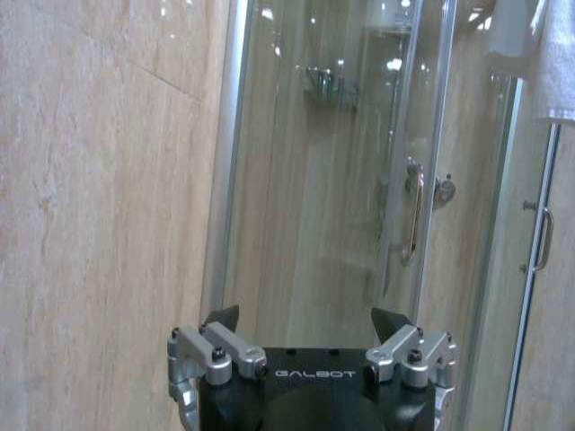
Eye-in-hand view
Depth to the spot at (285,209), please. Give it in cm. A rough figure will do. It's roughly 68 centimetres from the lens.
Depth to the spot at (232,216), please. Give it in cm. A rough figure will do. It's roughly 67 centimetres from the lens.
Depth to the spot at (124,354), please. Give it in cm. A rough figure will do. It's roughly 47 centimetres from the lens.
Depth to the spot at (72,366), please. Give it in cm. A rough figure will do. It's roughly 40 centimetres from the lens.
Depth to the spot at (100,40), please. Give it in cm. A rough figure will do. It's roughly 40 centimetres from the lens.
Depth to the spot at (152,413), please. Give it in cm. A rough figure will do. It's roughly 53 centimetres from the lens.
